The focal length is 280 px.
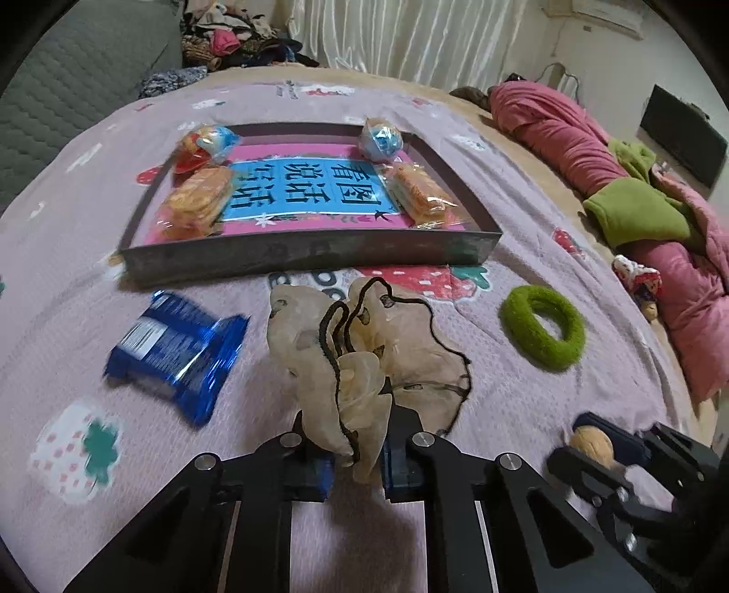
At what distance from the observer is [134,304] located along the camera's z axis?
0.474 ft

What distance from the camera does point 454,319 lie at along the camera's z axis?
0.180 metres

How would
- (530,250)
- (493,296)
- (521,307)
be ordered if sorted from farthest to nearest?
(530,250) → (493,296) → (521,307)

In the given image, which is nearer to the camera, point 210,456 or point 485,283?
point 210,456

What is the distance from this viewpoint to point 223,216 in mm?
207

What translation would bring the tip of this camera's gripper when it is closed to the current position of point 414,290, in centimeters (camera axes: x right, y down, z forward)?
(3.8, -5.0, 6.2)

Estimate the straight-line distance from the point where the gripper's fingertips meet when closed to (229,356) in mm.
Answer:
70

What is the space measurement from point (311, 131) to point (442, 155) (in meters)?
0.194

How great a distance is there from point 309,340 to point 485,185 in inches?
14.39

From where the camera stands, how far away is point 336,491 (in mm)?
105

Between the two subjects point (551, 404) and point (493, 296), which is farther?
point (493, 296)

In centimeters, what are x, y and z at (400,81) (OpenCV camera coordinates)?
(19.8, -112.8, 102.5)

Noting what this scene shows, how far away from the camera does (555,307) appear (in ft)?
0.631

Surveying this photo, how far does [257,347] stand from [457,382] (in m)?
0.105

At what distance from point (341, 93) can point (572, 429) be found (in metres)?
0.750

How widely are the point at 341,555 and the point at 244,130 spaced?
0.404m

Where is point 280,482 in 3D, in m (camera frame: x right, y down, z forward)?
(-0.020, 0.043, 0.061)

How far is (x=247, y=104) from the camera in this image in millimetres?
388

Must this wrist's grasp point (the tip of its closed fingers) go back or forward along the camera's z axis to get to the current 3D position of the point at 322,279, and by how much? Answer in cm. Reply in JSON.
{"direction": "forward", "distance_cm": 5.8}

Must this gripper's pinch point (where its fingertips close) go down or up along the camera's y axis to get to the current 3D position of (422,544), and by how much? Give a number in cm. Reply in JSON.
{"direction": "down", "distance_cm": 6.8}

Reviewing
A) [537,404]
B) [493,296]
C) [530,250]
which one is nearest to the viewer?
[537,404]

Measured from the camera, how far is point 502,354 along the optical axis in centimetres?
16.4

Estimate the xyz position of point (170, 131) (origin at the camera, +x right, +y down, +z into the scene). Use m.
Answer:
(-0.296, -0.283, 0.295)

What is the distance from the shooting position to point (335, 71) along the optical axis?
37.23 inches

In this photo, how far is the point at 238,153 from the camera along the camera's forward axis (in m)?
0.274

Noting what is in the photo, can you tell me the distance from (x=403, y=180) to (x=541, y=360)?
0.640ft

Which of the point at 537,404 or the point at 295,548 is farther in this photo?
the point at 537,404
